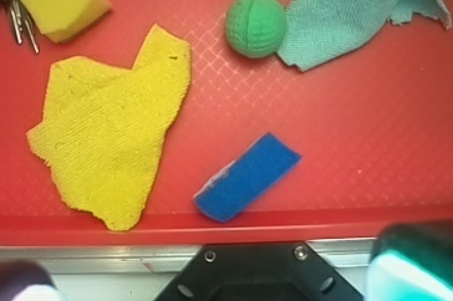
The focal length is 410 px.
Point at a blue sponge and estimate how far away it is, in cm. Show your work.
Location: (245, 175)
Edge pixels: (203, 214), (285, 145)
Size in the image = sqrt((285 - 203)**2 + (214 - 145)**2) = 107 px
Real size ~ 7.0 cm
Distance from the camera = focal length * real size / size in the image = 410 * 7.0 / 107 = 26.8 cm
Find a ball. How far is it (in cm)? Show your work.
Location: (255, 25)
Edge pixels: (224, 26), (286, 26)
Size in the image = 286 - 224 = 62 px
Real size ~ 4.0 cm
Distance from the camera = focal length * real size / size in the image = 410 * 4.0 / 62 = 26.5 cm
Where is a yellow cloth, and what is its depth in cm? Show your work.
Location: (108, 126)
Edge pixels: (45, 95), (165, 139)
Size in the image = sqrt((165 - 45)**2 + (139 - 95)**2) = 128 px
Real size ~ 8.9 cm
Distance from the camera = focal length * real size / size in the image = 410 * 8.9 / 128 = 28.5 cm
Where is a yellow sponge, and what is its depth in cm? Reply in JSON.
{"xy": [57, 1], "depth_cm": 26.3}
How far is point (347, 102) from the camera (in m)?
0.289
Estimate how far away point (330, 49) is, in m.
0.280
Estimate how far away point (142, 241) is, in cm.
27.2
